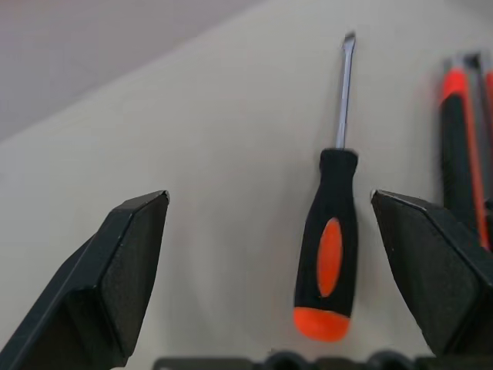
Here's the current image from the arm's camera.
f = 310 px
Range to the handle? 124 mm.
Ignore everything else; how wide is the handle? 22 mm.
